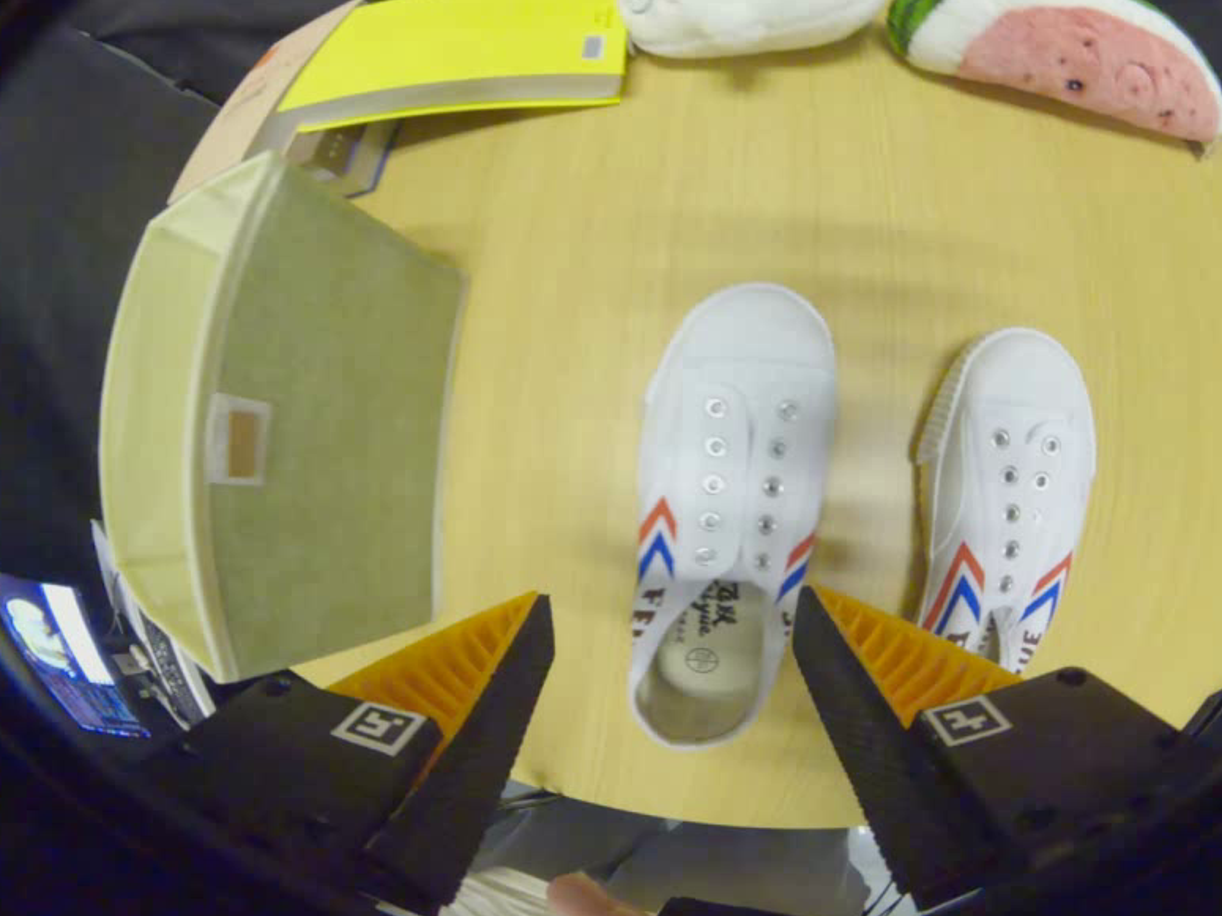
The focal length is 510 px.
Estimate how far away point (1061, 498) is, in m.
0.163
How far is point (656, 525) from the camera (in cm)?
20.5
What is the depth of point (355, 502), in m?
0.213
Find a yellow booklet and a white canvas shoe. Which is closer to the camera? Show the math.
Yellow booklet: at (500, 44), depth ≈ 26.5 cm
White canvas shoe: at (745, 391), depth ≈ 21.1 cm
Depths: 21.1 < 26.5
Answer: white canvas shoe
